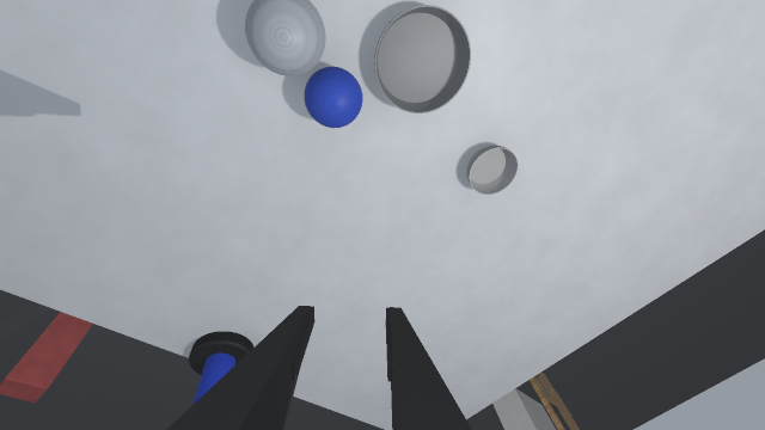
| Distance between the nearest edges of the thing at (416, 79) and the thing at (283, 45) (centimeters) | 4.8 |
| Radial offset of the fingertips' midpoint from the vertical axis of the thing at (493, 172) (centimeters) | 21.3 |
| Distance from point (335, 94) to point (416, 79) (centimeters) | 10.3 |
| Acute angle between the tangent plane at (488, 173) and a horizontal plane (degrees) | 0 |
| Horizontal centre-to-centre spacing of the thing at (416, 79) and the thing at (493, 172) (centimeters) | 15.9 |
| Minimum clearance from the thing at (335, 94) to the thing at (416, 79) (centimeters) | 1.8 |
